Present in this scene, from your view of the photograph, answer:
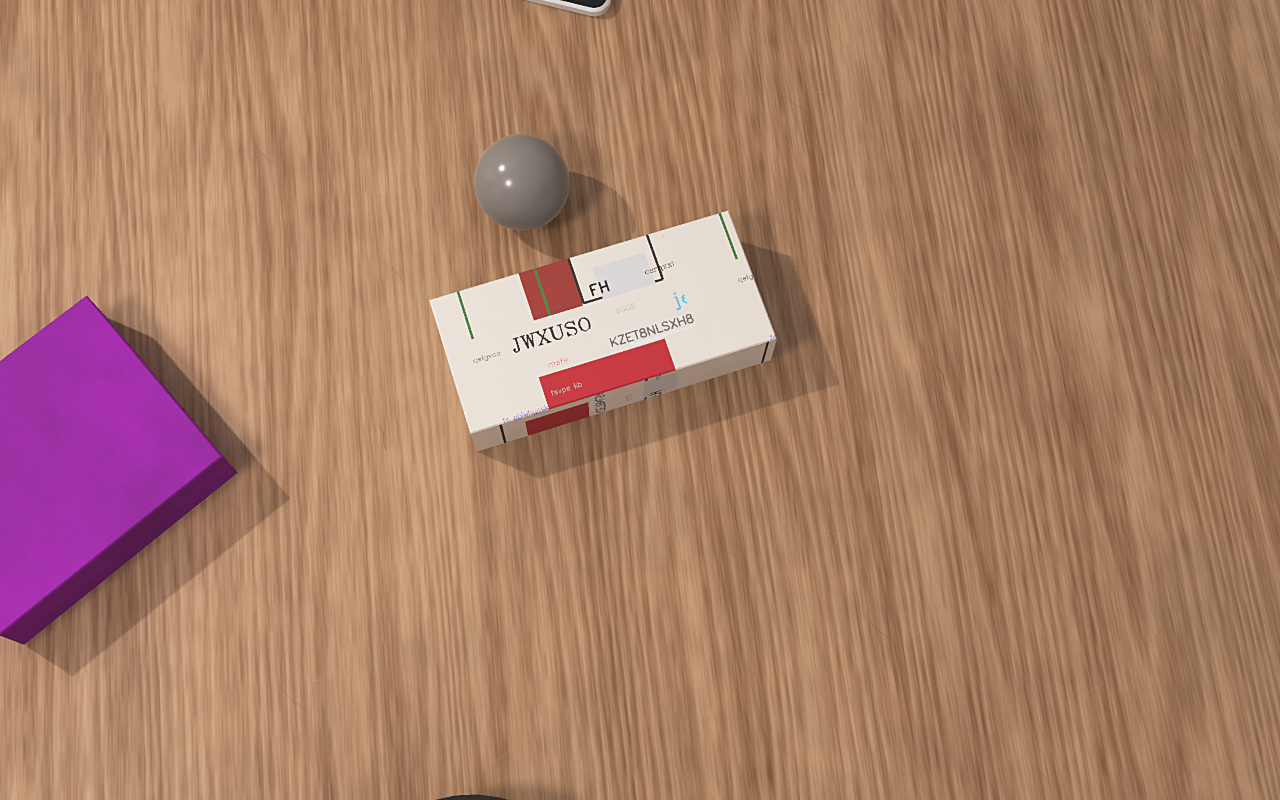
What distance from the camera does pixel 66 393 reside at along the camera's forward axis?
858 mm

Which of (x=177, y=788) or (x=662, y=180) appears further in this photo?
(x=662, y=180)

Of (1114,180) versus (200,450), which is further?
(1114,180)

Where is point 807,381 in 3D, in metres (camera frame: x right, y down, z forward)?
(0.099, -0.011, 0.905)

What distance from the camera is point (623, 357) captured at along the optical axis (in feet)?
2.84

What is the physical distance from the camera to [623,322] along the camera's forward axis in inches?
34.33

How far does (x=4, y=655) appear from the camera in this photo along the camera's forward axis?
85.2 cm

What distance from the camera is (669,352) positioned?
2.845ft

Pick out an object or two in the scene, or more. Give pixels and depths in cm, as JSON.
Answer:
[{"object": "ball", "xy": [521, 182], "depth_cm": 88.1}]

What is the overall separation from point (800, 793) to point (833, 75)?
43.9 centimetres

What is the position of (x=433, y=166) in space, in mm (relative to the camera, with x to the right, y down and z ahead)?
(-127, -143, 942)

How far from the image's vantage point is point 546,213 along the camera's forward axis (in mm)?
896

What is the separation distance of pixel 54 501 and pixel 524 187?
0.31 metres

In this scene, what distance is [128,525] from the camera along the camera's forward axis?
2.744ft

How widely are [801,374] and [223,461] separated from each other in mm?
335

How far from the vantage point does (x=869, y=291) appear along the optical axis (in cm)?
92.2

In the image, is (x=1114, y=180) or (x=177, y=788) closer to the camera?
(x=177, y=788)

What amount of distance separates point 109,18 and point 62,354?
24.0 cm
